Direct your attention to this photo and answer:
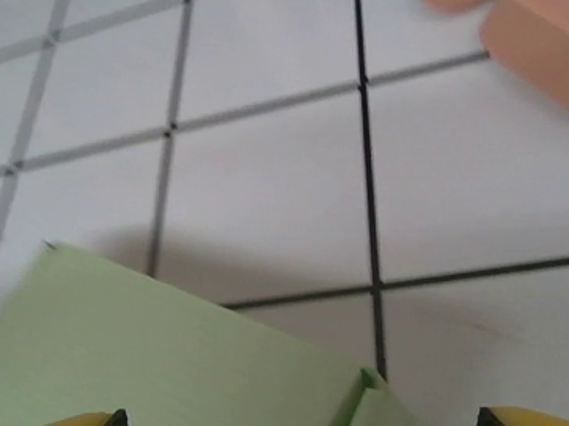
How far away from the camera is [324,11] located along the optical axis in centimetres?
31.5

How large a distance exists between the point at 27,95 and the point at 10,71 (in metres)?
0.034

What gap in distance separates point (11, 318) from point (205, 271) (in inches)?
3.03

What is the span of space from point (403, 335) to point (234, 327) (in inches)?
2.49

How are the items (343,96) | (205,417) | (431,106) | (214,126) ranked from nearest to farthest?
(205,417), (431,106), (343,96), (214,126)

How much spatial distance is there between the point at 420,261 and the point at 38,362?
14.1 centimetres

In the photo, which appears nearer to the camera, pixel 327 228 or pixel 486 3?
pixel 327 228

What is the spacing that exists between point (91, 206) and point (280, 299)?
120mm

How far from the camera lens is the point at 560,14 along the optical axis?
0.250m

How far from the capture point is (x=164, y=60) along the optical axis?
343 mm

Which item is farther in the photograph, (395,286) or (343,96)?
(343,96)

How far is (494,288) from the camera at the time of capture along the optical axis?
21.4cm

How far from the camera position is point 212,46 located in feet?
1.096

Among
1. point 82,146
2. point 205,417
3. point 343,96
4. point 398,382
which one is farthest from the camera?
point 82,146

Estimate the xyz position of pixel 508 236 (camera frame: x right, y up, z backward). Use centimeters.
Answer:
(8.0, -0.8, -22.2)

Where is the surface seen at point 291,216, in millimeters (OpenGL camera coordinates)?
(3, -1, -261)

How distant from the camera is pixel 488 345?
0.206 metres

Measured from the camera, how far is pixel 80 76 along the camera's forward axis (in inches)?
14.38

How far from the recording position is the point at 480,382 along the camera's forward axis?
0.201m

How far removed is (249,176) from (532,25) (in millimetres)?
135

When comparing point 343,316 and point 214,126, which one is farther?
point 214,126

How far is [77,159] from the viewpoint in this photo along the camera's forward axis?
330mm

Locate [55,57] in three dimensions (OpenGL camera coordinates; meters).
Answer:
(-0.142, 0.096, -0.384)
